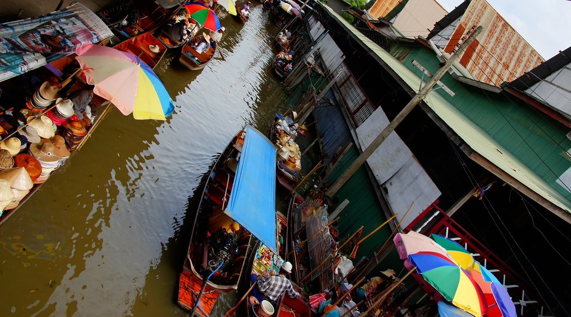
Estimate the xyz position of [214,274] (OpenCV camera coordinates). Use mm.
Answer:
(-1726, 2816, 7699)

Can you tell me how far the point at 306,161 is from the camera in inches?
685

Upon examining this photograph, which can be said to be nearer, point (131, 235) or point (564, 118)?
point (131, 235)

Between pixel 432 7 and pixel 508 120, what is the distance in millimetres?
20841

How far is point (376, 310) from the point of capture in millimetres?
9078

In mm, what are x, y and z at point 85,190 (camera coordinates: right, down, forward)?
(-4722, 743, 7461)

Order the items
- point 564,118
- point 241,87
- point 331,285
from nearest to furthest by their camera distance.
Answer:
point 331,285 → point 564,118 → point 241,87

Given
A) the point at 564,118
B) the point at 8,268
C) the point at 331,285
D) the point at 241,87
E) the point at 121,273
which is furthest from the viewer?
the point at 241,87

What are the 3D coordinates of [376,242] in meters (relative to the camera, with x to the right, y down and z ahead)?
(3.27, 3.03, 11.44)

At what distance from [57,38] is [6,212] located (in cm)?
373

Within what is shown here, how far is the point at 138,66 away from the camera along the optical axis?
7410 mm

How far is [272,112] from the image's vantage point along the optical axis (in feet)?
60.8

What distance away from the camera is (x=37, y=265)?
5.76 m

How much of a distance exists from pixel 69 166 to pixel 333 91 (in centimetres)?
1610

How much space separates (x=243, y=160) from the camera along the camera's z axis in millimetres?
9430

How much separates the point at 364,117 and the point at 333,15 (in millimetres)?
14490

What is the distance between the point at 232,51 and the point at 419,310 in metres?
17.8

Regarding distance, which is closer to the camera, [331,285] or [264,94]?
[331,285]

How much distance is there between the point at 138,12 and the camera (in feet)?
40.7

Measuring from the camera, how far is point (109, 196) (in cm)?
780

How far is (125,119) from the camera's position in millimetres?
9969

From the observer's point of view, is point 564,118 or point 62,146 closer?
point 62,146

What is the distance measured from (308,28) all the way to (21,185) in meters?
33.6
